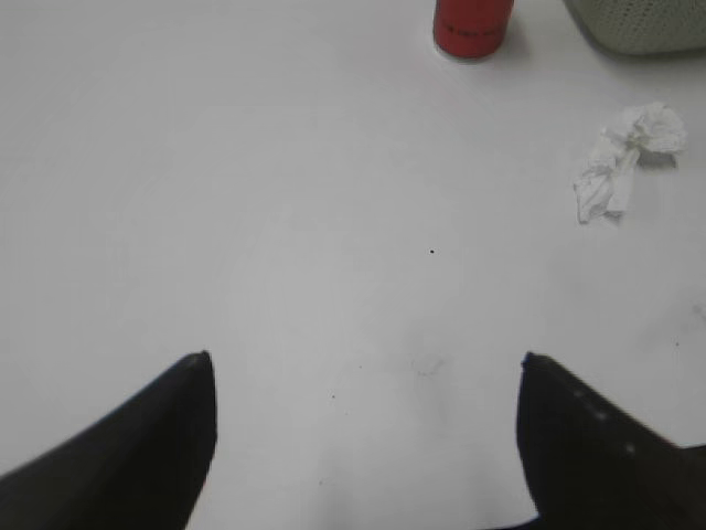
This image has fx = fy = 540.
**Estimate the straight-line distance from the gripper tips to the basket at <629, 27>. Reply in plain English.**
Straight-line range from the fingertips to the basket at <629, 27>: 39.4 cm.

